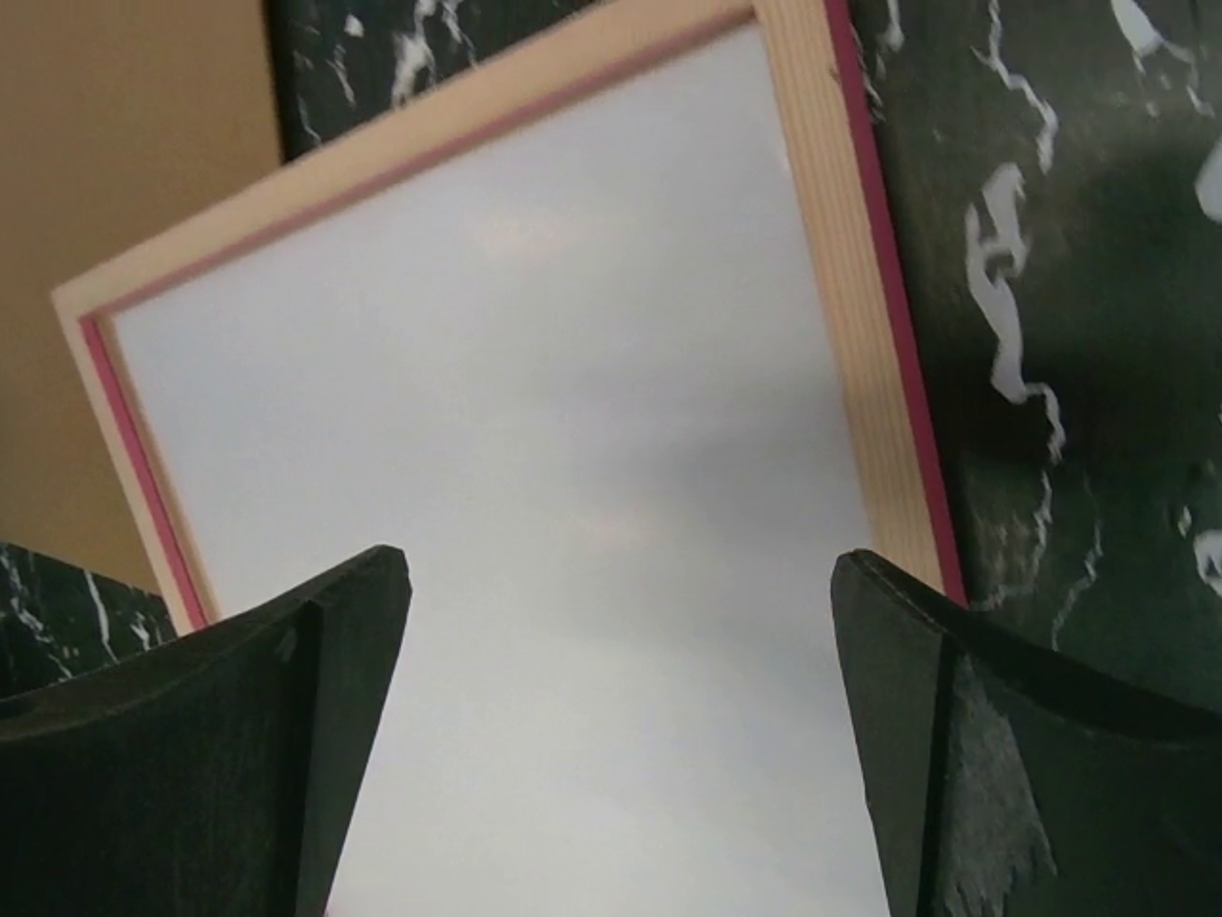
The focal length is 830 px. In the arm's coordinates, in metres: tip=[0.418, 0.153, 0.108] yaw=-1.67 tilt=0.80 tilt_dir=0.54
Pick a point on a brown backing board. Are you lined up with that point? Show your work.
Brown backing board: pixel (63, 123)
Spot straight below the gripper: (797, 458)
Gap right in the image ≈ -0.321 m
Gap up in the image ≈ 0.106 m
Image right, in the arm's axes = (cos(yaw), sin(yaw)) = (cos(-1.67), sin(-1.67)) = (-0.099, -0.995)
Image up, in the arm's axes = (-sin(yaw), cos(yaw)) = (0.995, -0.099)
Move = gap right × image right + gap up × image up = -0.321 × (-0.099, -0.995) + 0.106 × (0.995, -0.099) = (0.137, 0.309) m
New position = tip + move = (0.418, 0.153) + (0.137, 0.309) = (0.555, 0.462) m
Distance to move = √(0.137² + 0.309²) = 0.338 m
Lined up (within 0.02 m)? 0.338 ≥ 0.02, so no
